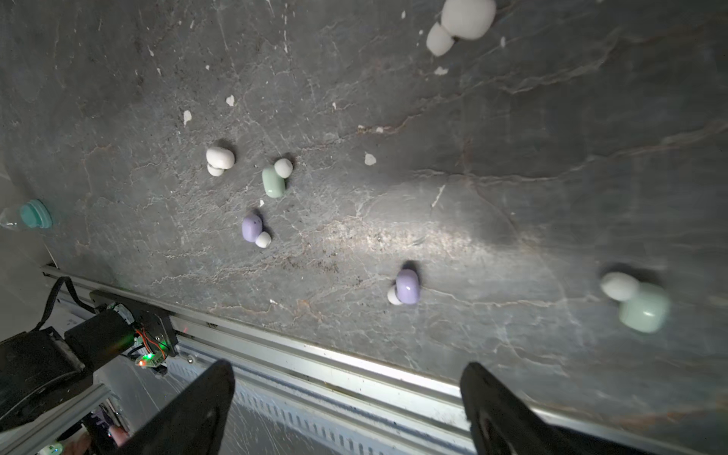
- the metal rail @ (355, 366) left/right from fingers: right 0.3 inches
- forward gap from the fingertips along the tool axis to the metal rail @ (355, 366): 3.5 inches
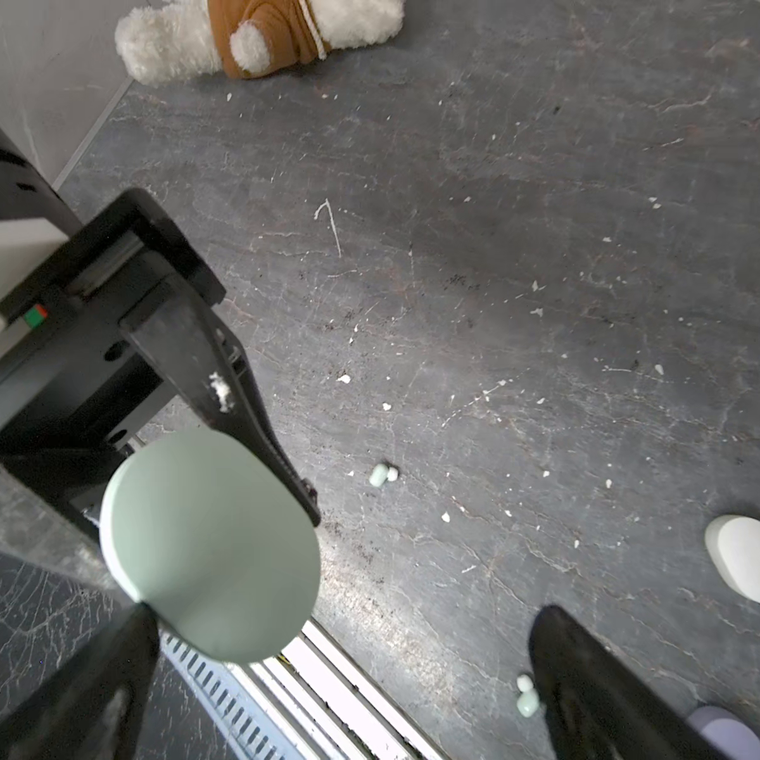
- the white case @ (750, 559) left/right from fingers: right 12.2 inches
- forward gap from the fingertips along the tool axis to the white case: 6.5 inches
